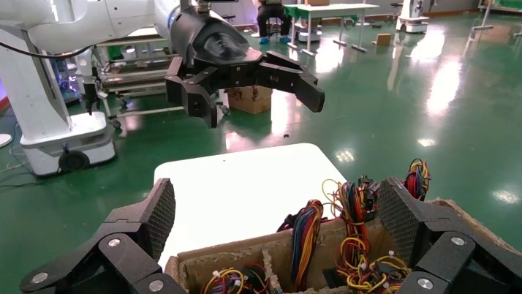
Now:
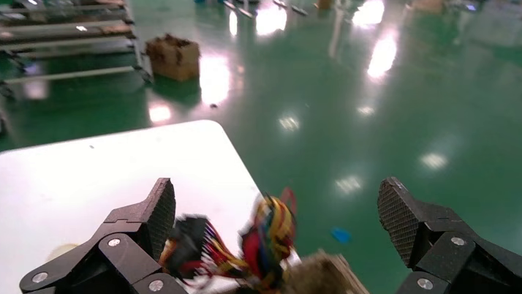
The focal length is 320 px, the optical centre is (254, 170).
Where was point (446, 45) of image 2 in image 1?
[514, 76]
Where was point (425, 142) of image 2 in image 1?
[495, 170]
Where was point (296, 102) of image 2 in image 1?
[362, 132]
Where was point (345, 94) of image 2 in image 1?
[409, 125]
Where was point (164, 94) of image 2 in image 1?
[240, 125]
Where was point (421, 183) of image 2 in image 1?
[491, 207]
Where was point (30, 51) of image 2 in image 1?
[129, 91]
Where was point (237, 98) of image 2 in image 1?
[306, 129]
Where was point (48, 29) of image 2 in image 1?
[152, 73]
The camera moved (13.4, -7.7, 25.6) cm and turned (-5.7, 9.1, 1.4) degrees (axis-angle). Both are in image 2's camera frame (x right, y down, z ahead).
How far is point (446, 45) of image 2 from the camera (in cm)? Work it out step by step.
Same point in image 1: (514, 76)
Lens distortion: small
With the camera's turn undone = (514, 76) rotated by (5.7, -9.1, -1.4) degrees = (443, 47)
Disparity in x = 443 - 446 = -3 px, too small to triangulate
Depth ≈ 376.5 cm
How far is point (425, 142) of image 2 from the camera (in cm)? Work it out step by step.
Same point in image 1: (495, 170)
Lens distortion: small
With the camera's turn undone = (495, 170) rotated by (5.7, -9.1, -1.4) degrees = (424, 135)
Disparity in y = 135 - 142 = -7 px, too small to triangulate
Depth ≈ 209.5 cm
